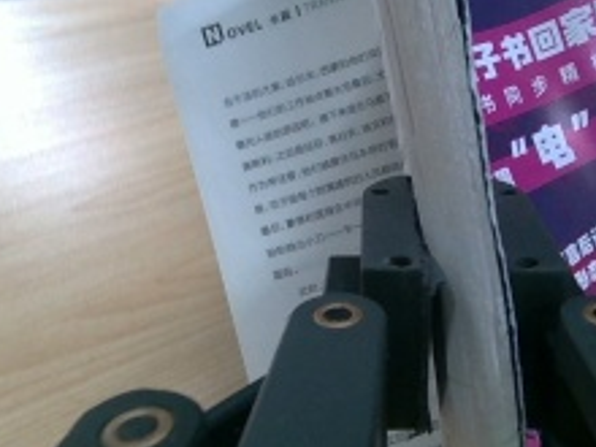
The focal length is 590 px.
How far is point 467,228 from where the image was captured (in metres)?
0.076

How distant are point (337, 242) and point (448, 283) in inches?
3.11

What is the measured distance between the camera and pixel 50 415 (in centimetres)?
19.5

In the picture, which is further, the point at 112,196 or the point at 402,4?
the point at 112,196

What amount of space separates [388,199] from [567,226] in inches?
2.45

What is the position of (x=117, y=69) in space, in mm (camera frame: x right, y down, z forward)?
(-100, -88, 356)

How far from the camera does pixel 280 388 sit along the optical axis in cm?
6.3

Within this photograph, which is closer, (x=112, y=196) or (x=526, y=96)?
(x=526, y=96)

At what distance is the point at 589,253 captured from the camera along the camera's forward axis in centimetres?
13.9

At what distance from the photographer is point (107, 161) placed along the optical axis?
0.958 feet

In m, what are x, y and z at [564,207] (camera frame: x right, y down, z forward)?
(0.067, -0.004, 0.140)

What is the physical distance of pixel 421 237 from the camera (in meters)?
0.089

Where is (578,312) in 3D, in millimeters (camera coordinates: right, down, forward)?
(35, 11, 69)

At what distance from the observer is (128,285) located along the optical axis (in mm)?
237

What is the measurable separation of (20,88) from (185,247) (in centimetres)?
14.8

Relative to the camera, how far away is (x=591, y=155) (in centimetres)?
14.1

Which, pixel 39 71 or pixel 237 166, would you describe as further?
pixel 39 71

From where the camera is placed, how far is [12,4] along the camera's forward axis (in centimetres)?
40.3

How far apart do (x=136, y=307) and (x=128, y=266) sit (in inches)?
0.85

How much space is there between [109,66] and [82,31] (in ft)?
0.150

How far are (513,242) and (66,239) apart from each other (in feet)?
0.687

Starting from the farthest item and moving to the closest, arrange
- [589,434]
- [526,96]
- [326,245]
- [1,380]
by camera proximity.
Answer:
[1,380] > [326,245] > [526,96] > [589,434]

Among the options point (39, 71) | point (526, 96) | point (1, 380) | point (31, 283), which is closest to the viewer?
point (526, 96)
